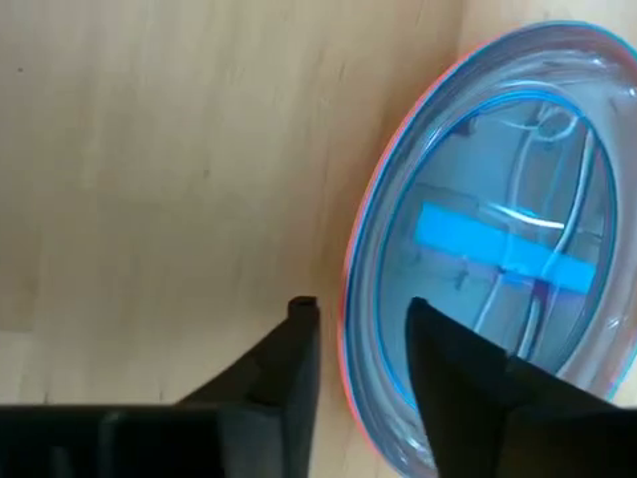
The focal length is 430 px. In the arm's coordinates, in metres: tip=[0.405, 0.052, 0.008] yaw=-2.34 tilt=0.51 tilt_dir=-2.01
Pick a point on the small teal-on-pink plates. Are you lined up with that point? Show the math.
Small teal-on-pink plates: at (516, 252)
Going straight down, the gripper lands at: (346, 300)
Error right in the picture ≈ 0.069 m
Error up in the picture ≈ 0.006 m
Picture right, in the arm's axes = (cos(yaw), sin(yaw)) = (cos(-2.34), sin(-2.34)) = (-0.696, -0.718)
Picture up, in the arm's axes = (-sin(yaw), cos(yaw)) = (0.718, -0.696)
Move = error right · picture right + error up · picture up = 0.069 · (-0.696, -0.718) + 0.006 · (0.718, -0.696) = (-0.044, -0.054) m
Goal = tip + move = (0.405, 0.052) + (-0.044, -0.054) = (0.361, -0.002) m
Distance to move = √((-0.044)² + (-0.054)²) = 0.070 m
Lined up (within 0.02 m)? 0.070 ≥ 0.02, so no
